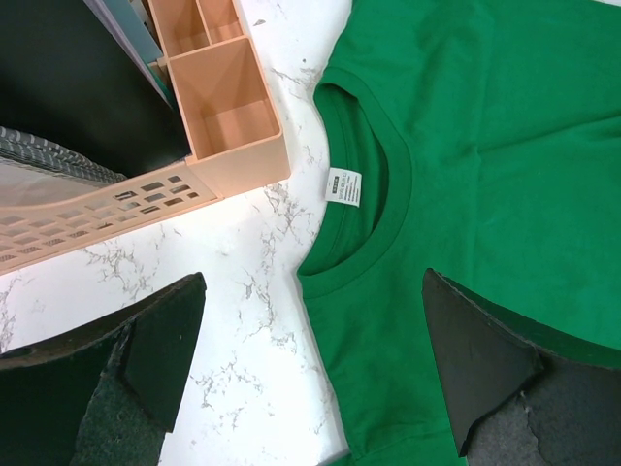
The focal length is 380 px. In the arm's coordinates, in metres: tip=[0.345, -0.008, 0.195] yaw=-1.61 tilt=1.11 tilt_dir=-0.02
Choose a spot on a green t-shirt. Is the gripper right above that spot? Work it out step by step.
Green t-shirt: pixel (473, 111)
Where the gripper would land: (322, 303)
Gap right in the image ≈ 0.139 m
Gap up in the image ≈ 0.174 m
Image right, in the arm's axes = (cos(yaw), sin(yaw)) = (cos(-1.61), sin(-1.61)) = (-0.039, -0.999)
Image up, in the arm's axes = (-sin(yaw), cos(yaw)) = (0.999, -0.039)
Move = gap right · image right + gap up · image up = 0.139 · (-0.039, -0.999) + 0.174 · (0.999, -0.039) = (0.168, -0.146) m
Target = tip + move = (0.345, -0.008) + (0.168, -0.146) = (0.513, -0.154) m
Length of the move = √(0.168² + (-0.146)²) = 0.223 m
Lined up (within 0.02 m)? 0.223 ≥ 0.02, so no
